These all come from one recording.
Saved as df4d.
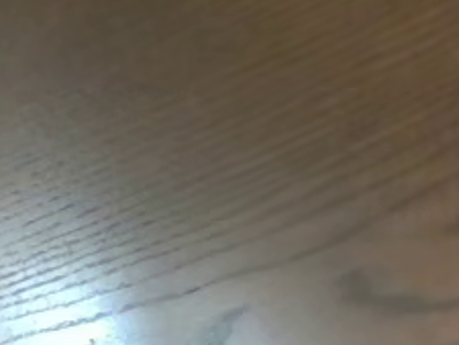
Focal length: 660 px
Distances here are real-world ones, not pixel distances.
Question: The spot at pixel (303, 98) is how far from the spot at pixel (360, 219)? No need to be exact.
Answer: The spot at pixel (303, 98) lies at a distance from the spot at pixel (360, 219) of about 0.06 m.

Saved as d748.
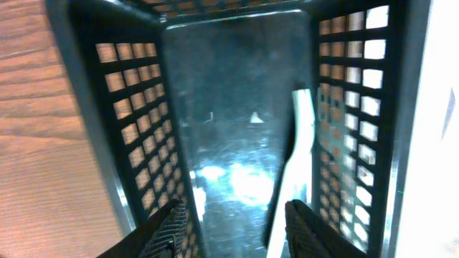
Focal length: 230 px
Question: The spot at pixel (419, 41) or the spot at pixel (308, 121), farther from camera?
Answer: When the spot at pixel (419, 41) and the spot at pixel (308, 121) are compared by camera distance, the farther is the spot at pixel (308, 121).

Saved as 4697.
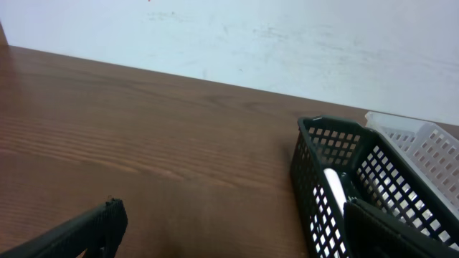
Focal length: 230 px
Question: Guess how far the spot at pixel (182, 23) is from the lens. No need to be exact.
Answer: The spot at pixel (182, 23) sits 0.52 m from the camera.

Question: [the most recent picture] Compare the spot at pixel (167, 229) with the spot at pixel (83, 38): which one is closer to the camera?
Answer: Out of the spot at pixel (167, 229) and the spot at pixel (83, 38), closest to the camera is the spot at pixel (167, 229).

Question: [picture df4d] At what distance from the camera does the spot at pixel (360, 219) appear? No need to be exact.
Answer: Along the camera's viewing axis, the spot at pixel (360, 219) is 0.32 m out.

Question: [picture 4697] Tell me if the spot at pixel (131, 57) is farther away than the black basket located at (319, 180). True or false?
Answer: true

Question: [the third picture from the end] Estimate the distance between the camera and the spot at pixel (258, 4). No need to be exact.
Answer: In camera coordinates, the spot at pixel (258, 4) has a depth of 0.29 m.

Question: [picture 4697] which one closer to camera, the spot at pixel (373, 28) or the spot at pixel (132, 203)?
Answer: Comparing how far the spot at pixel (373, 28) and the spot at pixel (132, 203) are from the camera, the nearer is the spot at pixel (132, 203).

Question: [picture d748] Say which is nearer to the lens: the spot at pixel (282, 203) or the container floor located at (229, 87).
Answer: Of the spot at pixel (282, 203) and the container floor located at (229, 87), the lower depth value goes to the container floor located at (229, 87).

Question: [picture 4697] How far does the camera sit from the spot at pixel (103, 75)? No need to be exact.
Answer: Looking through the camera, the spot at pixel (103, 75) is about 0.53 m away.

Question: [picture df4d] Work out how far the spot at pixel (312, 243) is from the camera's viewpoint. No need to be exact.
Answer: The distance from the camera to the spot at pixel (312, 243) is 0.32 m.

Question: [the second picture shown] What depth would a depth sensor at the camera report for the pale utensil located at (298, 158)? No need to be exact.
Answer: The depth at the pale utensil located at (298, 158) is 0.19 m.

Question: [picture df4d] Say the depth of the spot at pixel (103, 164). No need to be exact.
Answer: The depth at the spot at pixel (103, 164) is 0.29 m.

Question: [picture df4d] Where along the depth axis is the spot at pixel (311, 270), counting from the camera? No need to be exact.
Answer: The spot at pixel (311, 270) appears at a camera distance of 0.33 m.

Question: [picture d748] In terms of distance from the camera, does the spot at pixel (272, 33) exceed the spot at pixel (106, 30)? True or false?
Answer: true

